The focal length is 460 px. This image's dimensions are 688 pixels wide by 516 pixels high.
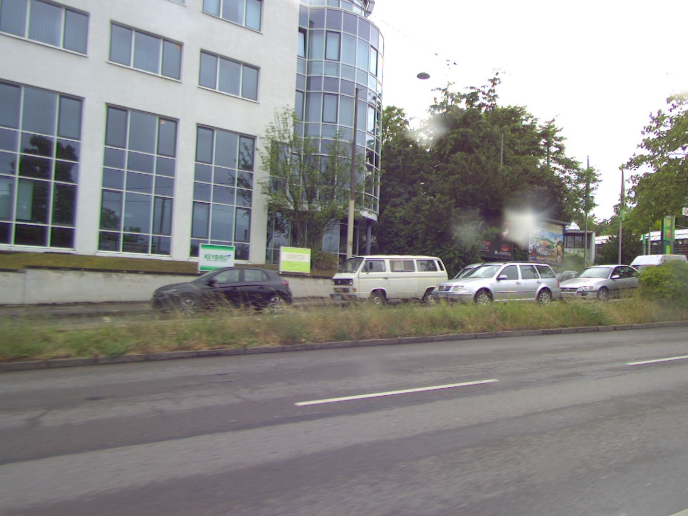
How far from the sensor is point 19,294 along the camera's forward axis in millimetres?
15421

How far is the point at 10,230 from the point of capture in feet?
60.9

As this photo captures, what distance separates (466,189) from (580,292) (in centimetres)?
1059

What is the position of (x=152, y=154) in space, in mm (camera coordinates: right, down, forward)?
(-8393, -4384, 21124)

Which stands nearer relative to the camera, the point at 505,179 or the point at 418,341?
the point at 418,341

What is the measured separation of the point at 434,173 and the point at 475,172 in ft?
18.3

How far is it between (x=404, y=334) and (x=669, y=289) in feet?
34.6

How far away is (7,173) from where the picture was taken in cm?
1858

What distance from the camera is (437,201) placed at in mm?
26839

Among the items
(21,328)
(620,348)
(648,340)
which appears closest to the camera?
(21,328)

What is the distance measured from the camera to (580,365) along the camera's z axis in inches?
281

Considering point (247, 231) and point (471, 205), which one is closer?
point (247, 231)

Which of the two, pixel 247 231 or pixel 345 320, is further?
pixel 247 231

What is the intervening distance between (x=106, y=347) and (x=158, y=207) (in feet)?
47.2

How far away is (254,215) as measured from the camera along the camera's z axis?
23169 mm

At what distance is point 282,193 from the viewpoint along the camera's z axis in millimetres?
21581

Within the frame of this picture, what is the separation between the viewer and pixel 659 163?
1974 centimetres

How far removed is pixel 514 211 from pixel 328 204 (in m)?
12.0

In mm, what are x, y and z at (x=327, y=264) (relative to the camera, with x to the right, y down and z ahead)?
(-769, 331, 22343)

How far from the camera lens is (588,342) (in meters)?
9.48

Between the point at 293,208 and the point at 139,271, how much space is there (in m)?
8.19

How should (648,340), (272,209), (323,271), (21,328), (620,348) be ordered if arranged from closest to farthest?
(21,328) < (620,348) < (648,340) < (323,271) < (272,209)

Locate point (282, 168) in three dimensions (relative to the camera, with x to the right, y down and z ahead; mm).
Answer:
(-2959, -4202, 22971)
